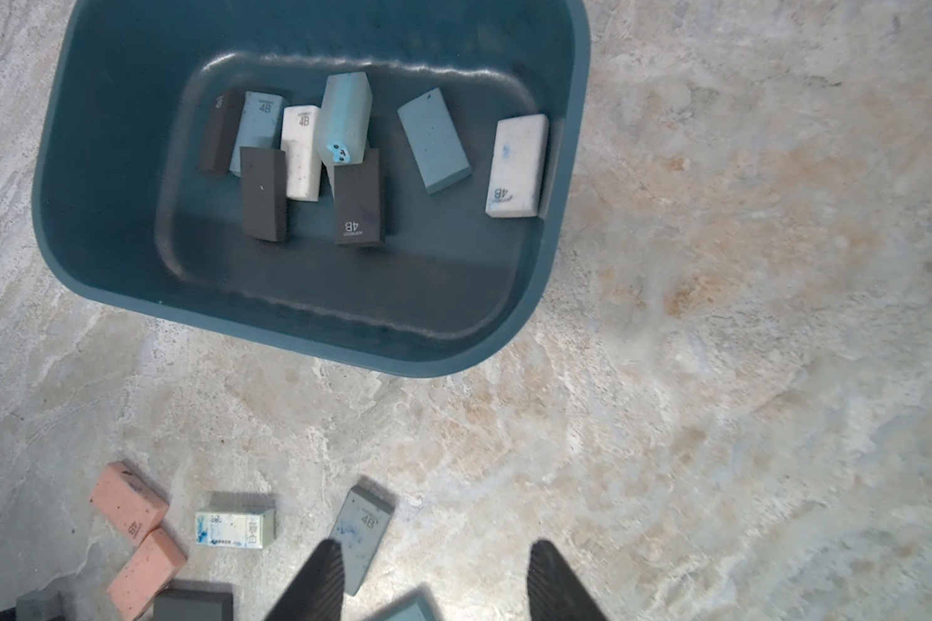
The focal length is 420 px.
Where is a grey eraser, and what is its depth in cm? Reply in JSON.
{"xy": [192, 615], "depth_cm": 23.1}
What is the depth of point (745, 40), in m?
0.202
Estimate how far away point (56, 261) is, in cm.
19.5
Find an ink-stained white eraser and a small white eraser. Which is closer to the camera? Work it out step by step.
Ink-stained white eraser: at (222, 529), depth ≈ 22.8 cm
Small white eraser: at (518, 161), depth ≈ 20.4 cm
Comparison: 20.4 < 22.8
Closer: small white eraser
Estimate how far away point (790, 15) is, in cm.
19.8
